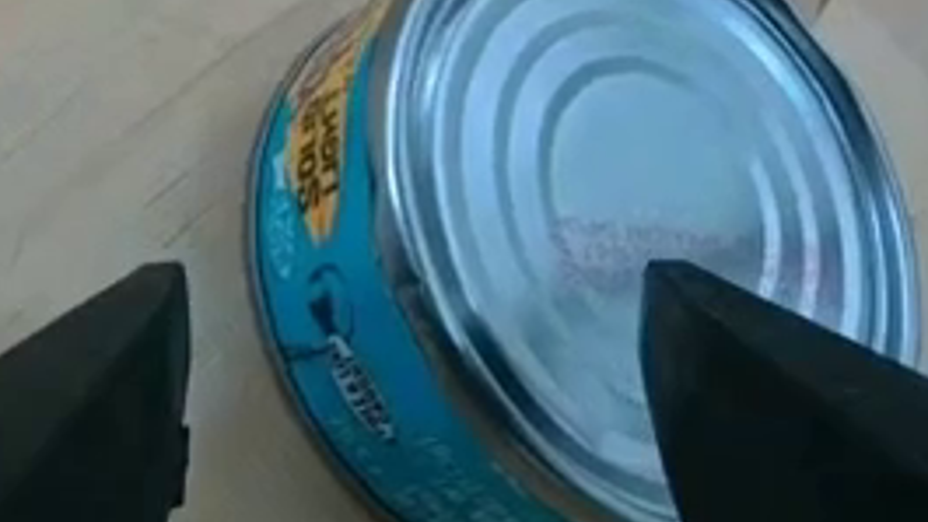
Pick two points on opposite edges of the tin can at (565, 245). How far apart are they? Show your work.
Physical span ≈ 8.5 cm
Edges: (332, 461), (803, 26)
Span in the image = √((803 − 332)² + (461 − 26)²) = 641 px
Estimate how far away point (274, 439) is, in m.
0.135
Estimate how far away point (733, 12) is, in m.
0.150
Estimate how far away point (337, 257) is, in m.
0.122
